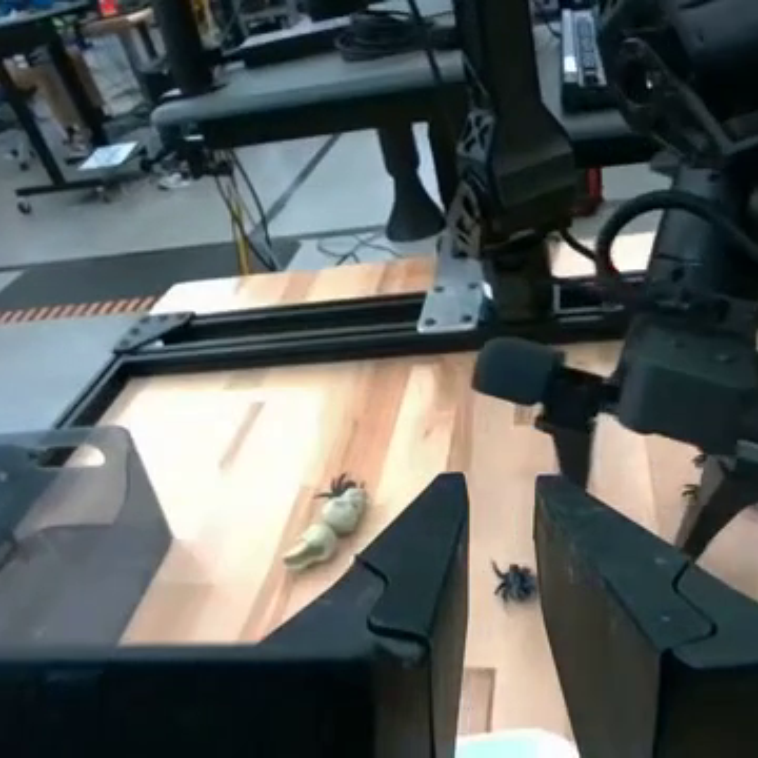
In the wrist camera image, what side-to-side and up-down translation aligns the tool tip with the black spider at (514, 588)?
Right 0.030m; down 0.175m
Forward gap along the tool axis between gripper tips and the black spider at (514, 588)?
Approximately 0.214m
